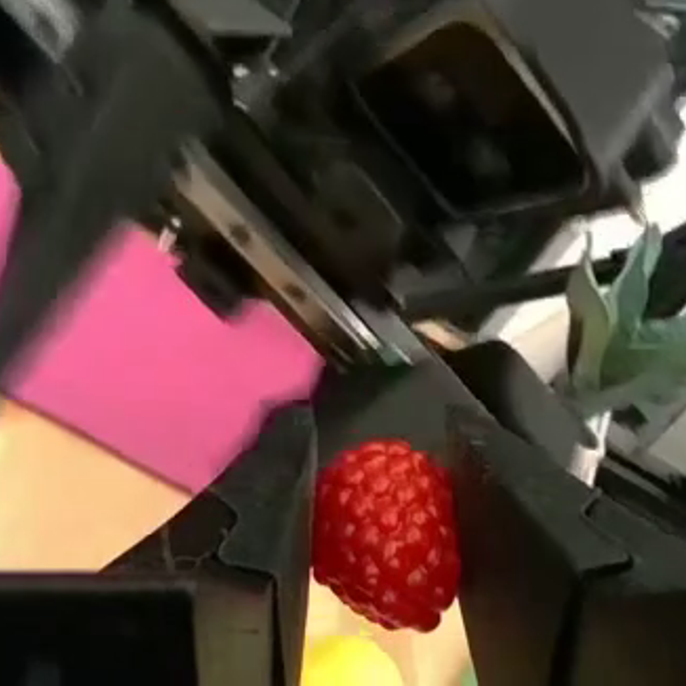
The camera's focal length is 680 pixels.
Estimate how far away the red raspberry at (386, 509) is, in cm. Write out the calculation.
True size ≈ 2.4 cm
Endpoints: (386, 440), (386, 628)
Size in the image = 628 - 440 = 188 px
Depth = focal length · true size / size in the image = 680 · 2.4 / 188 = 8.7 cm
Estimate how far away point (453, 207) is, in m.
0.16
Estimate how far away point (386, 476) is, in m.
0.09
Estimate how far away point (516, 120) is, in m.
0.14
